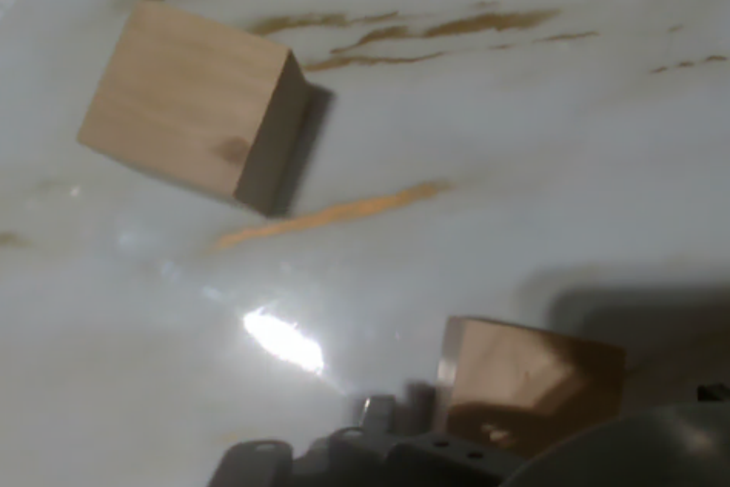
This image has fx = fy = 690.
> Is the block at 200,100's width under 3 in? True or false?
True
